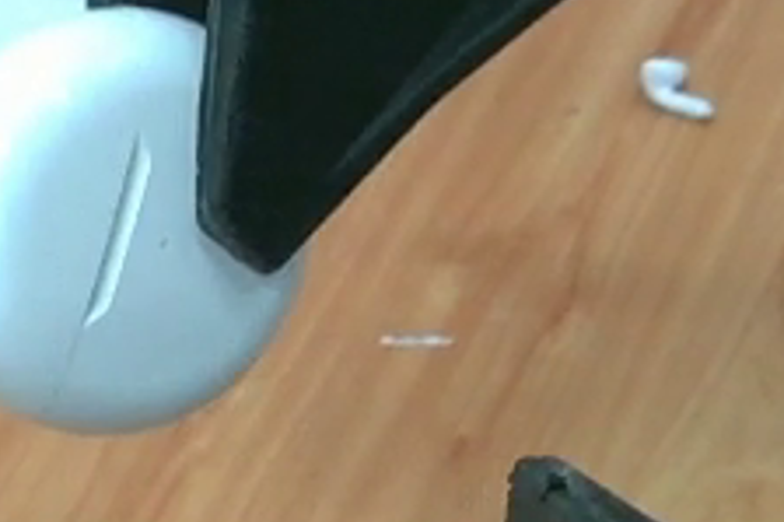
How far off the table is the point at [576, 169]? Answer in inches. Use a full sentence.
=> The point at [576, 169] is 0.0 inches above the table.
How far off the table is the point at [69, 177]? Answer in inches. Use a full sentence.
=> The point at [69, 177] is 11.0 inches above the table.
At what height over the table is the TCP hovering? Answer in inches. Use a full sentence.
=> To bring its tips level with the table, the hand must descend 9.9 inches.
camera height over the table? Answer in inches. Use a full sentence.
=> The lens's height over the table is 14.3 inches.
